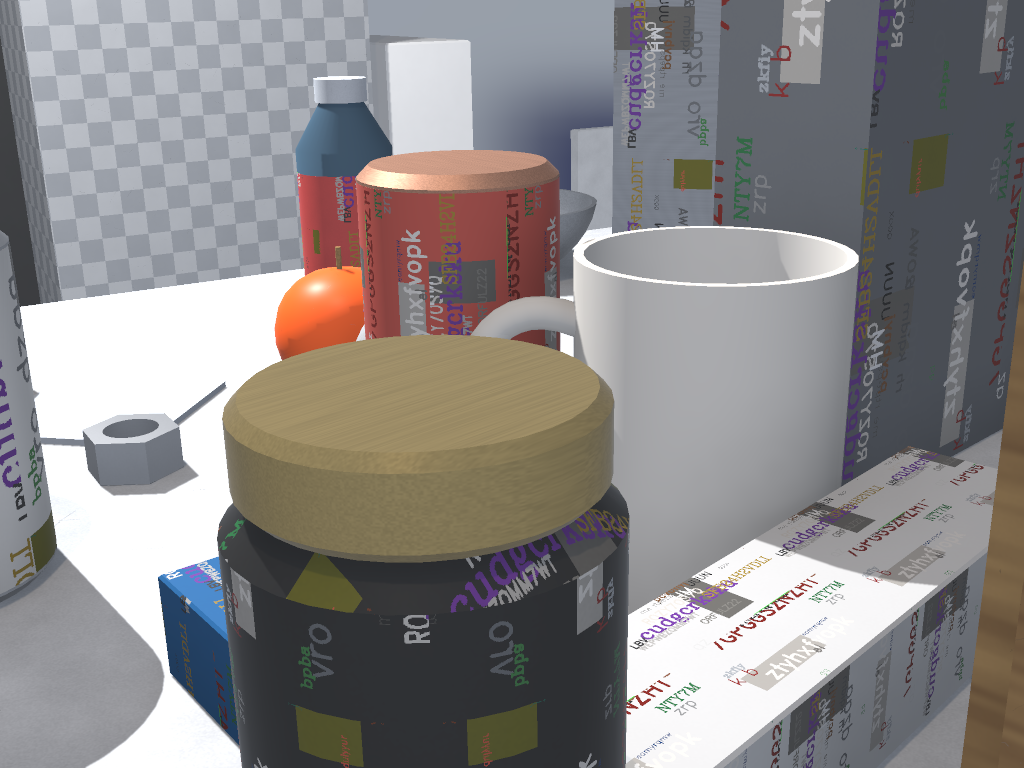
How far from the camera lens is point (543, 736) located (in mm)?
156

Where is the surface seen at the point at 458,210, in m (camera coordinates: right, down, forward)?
(-0.016, -0.052, 0.350)

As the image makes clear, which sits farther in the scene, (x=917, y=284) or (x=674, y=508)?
(x=917, y=284)

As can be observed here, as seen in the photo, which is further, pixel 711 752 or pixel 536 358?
pixel 711 752

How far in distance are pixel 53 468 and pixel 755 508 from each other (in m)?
0.281

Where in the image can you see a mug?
(709, 381)

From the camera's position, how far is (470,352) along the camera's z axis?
18.2 centimetres

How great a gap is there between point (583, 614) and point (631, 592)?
0.188m

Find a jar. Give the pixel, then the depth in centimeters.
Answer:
(426, 559), 14.6 centimeters

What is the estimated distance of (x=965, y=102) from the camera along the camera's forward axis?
1.298ft

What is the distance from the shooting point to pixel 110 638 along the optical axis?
0.335m

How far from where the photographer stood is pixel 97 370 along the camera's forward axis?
1.892 feet

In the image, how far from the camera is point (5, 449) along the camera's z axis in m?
0.346

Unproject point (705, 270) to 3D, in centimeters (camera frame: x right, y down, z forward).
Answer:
(6.3, -3.7, 38.0)

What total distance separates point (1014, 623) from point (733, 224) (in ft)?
0.737

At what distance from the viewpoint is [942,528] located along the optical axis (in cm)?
30.8

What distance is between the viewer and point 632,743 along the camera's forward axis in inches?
8.76

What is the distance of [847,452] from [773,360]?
99 millimetres

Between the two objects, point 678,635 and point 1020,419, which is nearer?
point 1020,419
